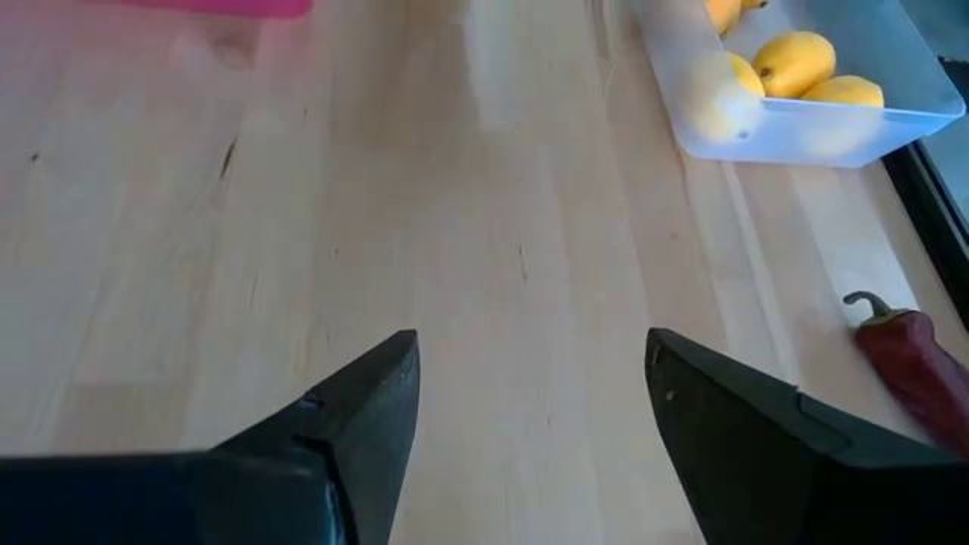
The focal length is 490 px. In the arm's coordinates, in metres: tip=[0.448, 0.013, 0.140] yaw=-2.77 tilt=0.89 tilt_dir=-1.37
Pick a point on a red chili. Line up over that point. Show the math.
Red chili: pixel (924, 376)
Where the gripper would land: (445, 453)
Gap right in the image ≈ 0.269 m
Gap up in the image ≈ 0.046 m
Image right, in the arm's axes = (cos(yaw), sin(yaw)) = (cos(-2.77), sin(-2.77)) = (-0.932, -0.363)
Image up, in the arm's axes = (-sin(yaw), cos(yaw)) = (0.363, -0.932)
Move = gap right × image right + gap up × image up = 0.269 × (-0.932, -0.363) + 0.046 × (0.363, -0.932) = (-0.234, -0.141) m
Goal = tip + move = (0.448, 0.013) + (-0.234, -0.141) = (0.214, -0.128) m
Distance to move = √((-0.234)² + (-0.141)²) = 0.273 m
Already lined up (within 0.02 m)? 0.273 ≥ 0.02, so no
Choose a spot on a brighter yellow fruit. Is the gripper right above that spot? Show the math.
Brighter yellow fruit: pixel (795, 58)
Where the gripper would land: (445, 453)
Gap right in the image ≈ 0.236 m
Gap up in the image ≈ 0.267 m
Image right, in the arm's axes = (cos(yaw), sin(yaw)) = (cos(-2.77), sin(-2.77)) = (-0.932, -0.363)
Image up, in the arm's axes = (-sin(yaw), cos(yaw)) = (0.363, -0.932)
Move = gap right × image right + gap up × image up = 0.236 × (-0.932, -0.363) + 0.267 × (0.363, -0.932) = (-0.123, -0.335) m
Goal = tip + move = (0.448, 0.013) + (-0.123, -0.335) = (0.325, -0.322) m
Distance to move = √((-0.123)² + (-0.335)²) = 0.357 m
Lined up (within 0.02 m)? 0.357 ≥ 0.02, so no
